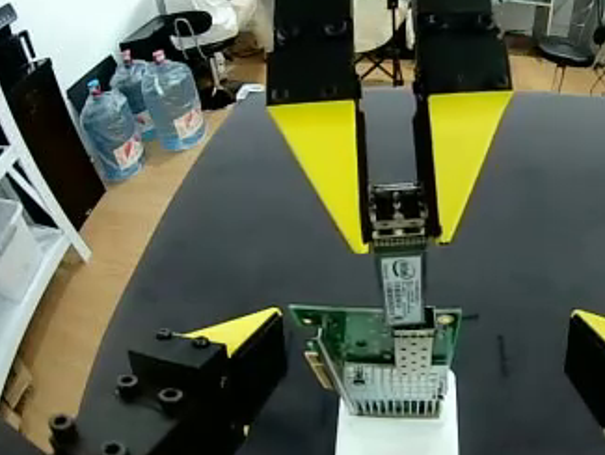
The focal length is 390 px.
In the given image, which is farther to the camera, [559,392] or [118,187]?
[118,187]

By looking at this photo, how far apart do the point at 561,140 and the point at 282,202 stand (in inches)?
13.73

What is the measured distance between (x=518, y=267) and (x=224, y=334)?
0.954 ft

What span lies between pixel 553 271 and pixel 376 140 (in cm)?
26.1

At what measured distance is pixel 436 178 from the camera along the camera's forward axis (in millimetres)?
101

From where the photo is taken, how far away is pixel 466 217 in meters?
0.36

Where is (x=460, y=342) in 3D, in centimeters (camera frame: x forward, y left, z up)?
(27.4, -11.5, -9.1)

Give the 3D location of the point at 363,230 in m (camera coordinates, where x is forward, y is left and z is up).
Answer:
(0.112, -0.018, -0.001)

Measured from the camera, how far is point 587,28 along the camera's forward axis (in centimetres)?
174.6

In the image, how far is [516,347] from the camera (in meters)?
0.26

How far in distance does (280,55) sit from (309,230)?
0.925ft

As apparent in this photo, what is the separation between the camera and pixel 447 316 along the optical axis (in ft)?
0.47

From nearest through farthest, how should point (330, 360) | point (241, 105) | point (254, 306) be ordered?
point (330, 360) → point (254, 306) → point (241, 105)

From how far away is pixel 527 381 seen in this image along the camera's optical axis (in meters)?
0.24

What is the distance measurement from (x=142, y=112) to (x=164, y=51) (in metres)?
0.46

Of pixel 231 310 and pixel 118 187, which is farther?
pixel 118 187

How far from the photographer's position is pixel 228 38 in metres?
1.96

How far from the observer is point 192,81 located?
180.4 cm

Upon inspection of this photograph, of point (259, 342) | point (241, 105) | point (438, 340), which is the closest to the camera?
point (259, 342)

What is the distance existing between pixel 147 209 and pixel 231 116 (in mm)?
1251

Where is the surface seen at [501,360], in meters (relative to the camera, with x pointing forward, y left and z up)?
(0.254, -0.140, -0.105)

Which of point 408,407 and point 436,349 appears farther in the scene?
point 408,407

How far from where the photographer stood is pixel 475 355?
264 mm
